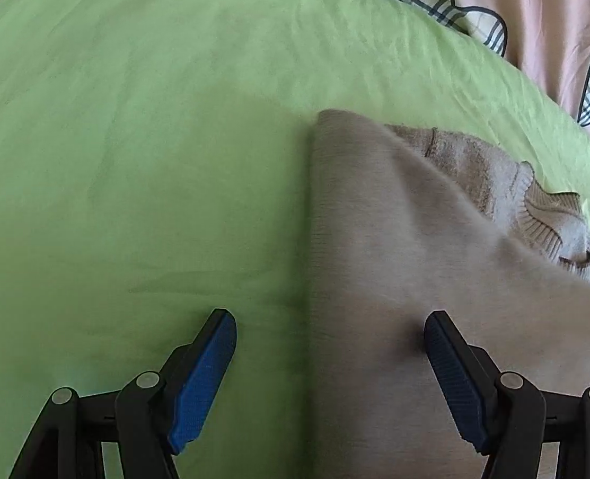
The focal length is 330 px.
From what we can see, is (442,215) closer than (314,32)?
Yes

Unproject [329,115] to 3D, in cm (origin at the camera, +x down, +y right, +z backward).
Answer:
(-6.0, 1.6, -15.1)

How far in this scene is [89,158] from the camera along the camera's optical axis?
0.381 feet

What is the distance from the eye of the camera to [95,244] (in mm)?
107

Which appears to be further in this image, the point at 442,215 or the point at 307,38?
the point at 307,38

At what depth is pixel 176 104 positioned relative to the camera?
0.449 feet

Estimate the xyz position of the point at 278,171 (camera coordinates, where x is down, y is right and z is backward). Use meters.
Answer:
(-0.030, -0.008, -0.144)

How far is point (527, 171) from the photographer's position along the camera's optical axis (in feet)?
0.64

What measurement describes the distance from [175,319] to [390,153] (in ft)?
0.36

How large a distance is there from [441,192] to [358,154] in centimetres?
4.2

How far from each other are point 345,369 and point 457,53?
30.1cm

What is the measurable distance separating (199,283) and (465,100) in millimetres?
251

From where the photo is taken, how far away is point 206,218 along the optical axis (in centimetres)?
12.6

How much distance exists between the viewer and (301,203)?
0.14 metres

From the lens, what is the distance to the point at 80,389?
8.7 centimetres

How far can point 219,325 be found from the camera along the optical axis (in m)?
0.10

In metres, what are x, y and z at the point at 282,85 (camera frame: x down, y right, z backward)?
(-0.082, -0.008, -0.162)

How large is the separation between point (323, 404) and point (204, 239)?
7.4cm

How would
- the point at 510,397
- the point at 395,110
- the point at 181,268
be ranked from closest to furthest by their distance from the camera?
the point at 510,397 < the point at 181,268 < the point at 395,110

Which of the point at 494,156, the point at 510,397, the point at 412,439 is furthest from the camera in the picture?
the point at 494,156

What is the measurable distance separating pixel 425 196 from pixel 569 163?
325mm

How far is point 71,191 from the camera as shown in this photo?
110 mm
